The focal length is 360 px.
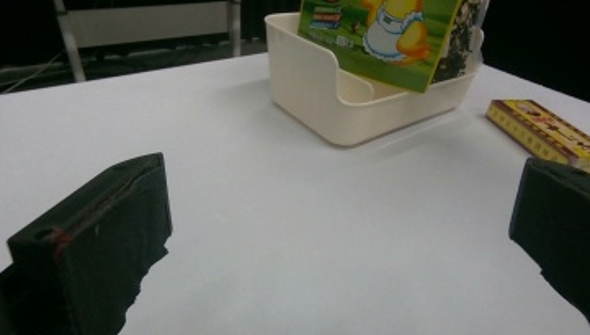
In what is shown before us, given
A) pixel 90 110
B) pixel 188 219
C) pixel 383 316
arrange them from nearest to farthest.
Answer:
1. pixel 383 316
2. pixel 188 219
3. pixel 90 110

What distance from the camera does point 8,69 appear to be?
67.43 inches

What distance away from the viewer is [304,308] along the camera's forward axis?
20.2 centimetres

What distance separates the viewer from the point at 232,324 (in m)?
0.19

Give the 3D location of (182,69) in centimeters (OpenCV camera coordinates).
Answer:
(-14.7, -12.8, 46.4)

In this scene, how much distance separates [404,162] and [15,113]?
1.214 ft

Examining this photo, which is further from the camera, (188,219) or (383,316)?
(188,219)

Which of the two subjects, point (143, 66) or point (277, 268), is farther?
point (143, 66)

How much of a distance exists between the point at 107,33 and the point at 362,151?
1.60 meters

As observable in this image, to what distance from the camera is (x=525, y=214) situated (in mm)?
84

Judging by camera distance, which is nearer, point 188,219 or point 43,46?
point 188,219

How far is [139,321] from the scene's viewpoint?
0.19 meters

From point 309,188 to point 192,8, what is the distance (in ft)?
5.45

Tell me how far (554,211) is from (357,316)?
148mm

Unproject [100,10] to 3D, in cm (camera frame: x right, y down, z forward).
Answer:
(-81.3, -65.7, 148.6)

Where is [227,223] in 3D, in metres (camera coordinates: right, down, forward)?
(-0.046, 0.039, 0.251)

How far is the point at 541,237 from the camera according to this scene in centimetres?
7.9

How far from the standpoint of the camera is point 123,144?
1.038ft

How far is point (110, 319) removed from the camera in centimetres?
6.7

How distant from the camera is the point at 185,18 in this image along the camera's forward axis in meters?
1.69

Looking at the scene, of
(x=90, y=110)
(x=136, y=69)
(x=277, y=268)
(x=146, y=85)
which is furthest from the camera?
(x=136, y=69)

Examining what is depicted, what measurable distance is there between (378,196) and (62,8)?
5.164 ft

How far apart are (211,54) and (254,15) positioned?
455 mm
